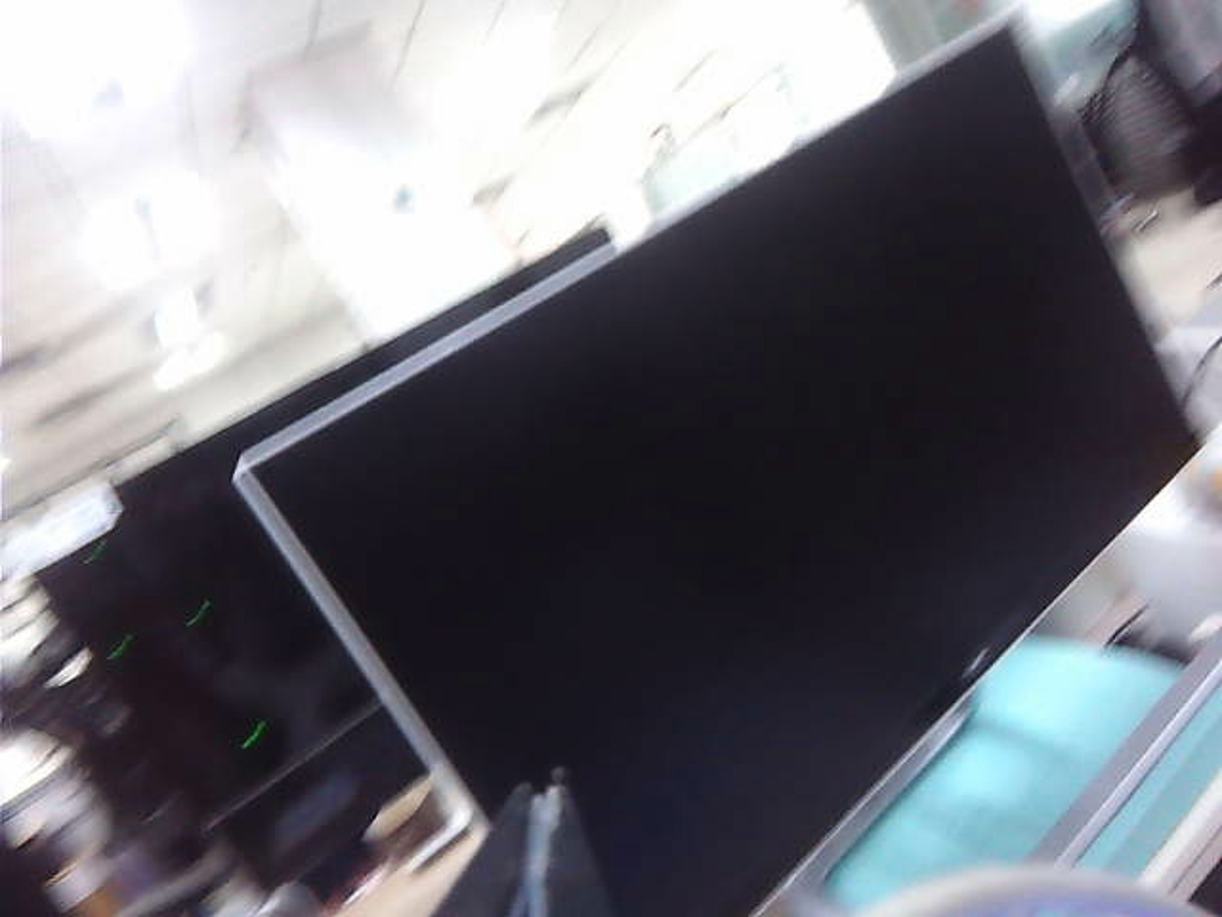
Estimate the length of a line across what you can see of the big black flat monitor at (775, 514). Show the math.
True span: about 30.9 cm
Edges: (622, 254), (911, 744)
Apparent span = sqrt((911 - 622)^2 + (744 - 254)^2) = 569 px
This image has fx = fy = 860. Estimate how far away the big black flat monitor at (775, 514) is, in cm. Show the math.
Distance from the camera = focal length * true span / apparent span = 860 * 30.9 / 569 = 46.7 cm
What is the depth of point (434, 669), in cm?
37.8
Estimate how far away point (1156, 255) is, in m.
3.451
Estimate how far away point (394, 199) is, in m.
4.296
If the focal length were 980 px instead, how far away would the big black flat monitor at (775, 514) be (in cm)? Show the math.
Distance from the camera = focal length * true span / apparent span = 980 * 30.9 / 569 = 53.2 cm
